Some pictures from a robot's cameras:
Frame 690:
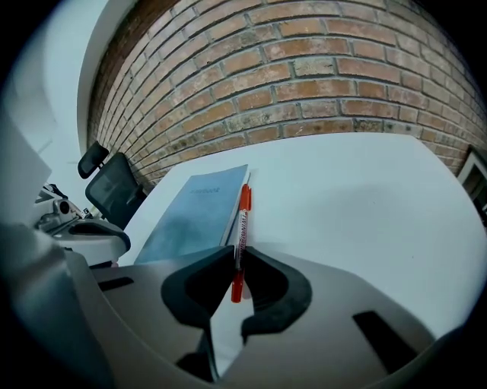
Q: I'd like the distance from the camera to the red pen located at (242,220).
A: 0.127 m
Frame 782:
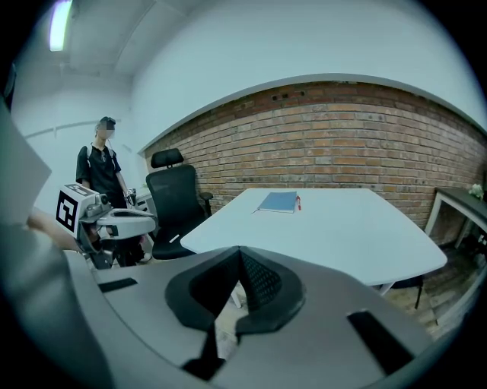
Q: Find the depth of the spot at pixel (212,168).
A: 1.110 m
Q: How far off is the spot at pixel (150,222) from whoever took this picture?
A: 0.167 m
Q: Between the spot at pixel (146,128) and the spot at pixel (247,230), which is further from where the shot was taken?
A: the spot at pixel (146,128)
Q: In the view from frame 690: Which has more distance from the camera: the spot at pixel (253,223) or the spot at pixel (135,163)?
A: the spot at pixel (135,163)
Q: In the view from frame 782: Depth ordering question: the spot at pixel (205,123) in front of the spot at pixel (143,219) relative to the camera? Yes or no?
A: no
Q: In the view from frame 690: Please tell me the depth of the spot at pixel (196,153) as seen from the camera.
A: 0.499 m
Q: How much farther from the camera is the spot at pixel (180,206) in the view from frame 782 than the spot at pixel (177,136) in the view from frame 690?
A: 0.646 m
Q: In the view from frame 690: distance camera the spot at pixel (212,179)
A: 0.213 m
